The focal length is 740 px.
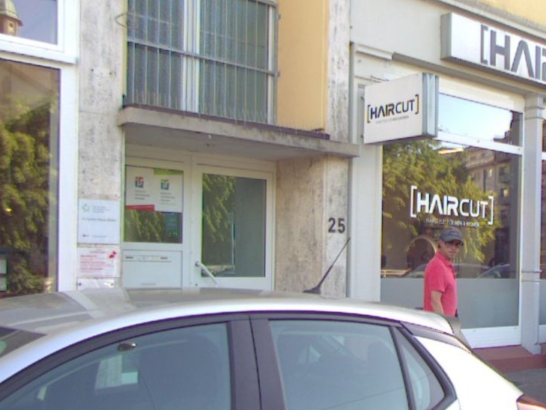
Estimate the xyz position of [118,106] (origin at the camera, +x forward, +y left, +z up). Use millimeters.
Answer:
(6517, 1265, 780)

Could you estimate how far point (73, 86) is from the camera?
642 centimetres

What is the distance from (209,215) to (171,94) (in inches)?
91.7

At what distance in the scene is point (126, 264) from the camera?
7460 mm

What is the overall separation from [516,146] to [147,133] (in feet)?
16.8

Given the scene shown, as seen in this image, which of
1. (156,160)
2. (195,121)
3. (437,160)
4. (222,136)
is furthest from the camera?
(437,160)

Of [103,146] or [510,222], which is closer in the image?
[103,146]

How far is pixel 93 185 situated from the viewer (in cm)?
639

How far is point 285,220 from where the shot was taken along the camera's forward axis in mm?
8272

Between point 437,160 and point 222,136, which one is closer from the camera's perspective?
point 222,136

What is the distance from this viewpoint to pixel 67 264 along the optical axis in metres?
6.25

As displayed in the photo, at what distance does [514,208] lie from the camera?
10.0 m

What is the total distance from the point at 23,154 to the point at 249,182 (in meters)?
2.48

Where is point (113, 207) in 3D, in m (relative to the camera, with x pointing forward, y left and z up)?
(7.40, 1.51, -0.04)

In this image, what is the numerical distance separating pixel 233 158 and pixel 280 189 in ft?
2.09

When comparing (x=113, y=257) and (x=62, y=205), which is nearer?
(x=62, y=205)

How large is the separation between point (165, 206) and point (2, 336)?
18.9 feet

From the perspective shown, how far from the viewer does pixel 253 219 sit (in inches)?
349

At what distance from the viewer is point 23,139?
25.5 ft

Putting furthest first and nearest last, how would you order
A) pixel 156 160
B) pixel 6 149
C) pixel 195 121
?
pixel 6 149, pixel 156 160, pixel 195 121

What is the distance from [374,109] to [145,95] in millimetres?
2325

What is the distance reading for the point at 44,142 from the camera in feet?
23.2

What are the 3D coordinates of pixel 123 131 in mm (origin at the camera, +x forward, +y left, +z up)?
(7166, 1351, 636)
